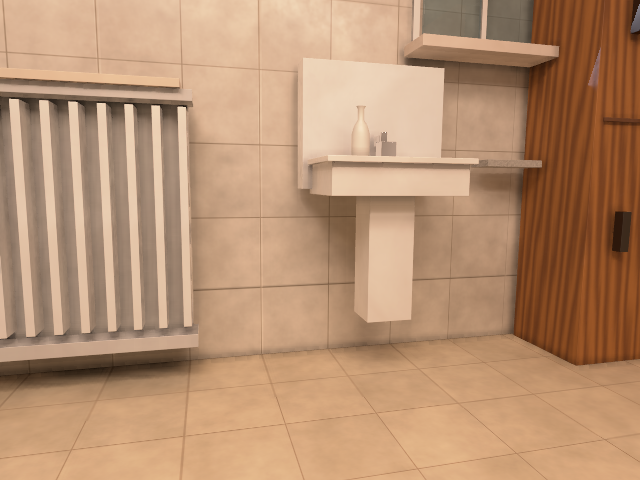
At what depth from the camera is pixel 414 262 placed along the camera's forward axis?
2118 millimetres

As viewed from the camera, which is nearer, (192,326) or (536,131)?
(192,326)

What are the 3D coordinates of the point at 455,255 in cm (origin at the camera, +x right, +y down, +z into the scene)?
(64.3, 7.4, 216.5)

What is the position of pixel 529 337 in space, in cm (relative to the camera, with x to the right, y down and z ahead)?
(99.2, 46.2, 216.1)

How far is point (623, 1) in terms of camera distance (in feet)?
5.698

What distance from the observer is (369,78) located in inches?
71.61

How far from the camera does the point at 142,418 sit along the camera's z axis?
144.2cm

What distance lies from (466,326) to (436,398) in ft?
2.352

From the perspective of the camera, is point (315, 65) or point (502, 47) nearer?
point (315, 65)

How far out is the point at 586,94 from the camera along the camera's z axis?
71.19 inches

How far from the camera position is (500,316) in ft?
7.439

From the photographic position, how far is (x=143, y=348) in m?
1.634

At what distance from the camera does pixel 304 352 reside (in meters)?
2.019

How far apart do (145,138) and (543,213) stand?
170.1 cm

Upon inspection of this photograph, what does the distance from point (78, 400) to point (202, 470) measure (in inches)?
25.31

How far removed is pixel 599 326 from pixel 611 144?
0.742m

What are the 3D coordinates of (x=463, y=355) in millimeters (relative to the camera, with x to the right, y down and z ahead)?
(628, 505, 1997)

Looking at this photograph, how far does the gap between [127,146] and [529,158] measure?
173.5 cm

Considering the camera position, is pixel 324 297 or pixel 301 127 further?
pixel 324 297

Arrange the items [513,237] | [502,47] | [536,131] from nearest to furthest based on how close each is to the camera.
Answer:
[502,47], [536,131], [513,237]

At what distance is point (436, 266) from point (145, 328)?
4.253 feet

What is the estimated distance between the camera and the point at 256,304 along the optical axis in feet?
6.430

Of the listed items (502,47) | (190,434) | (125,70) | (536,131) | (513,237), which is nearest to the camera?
(190,434)
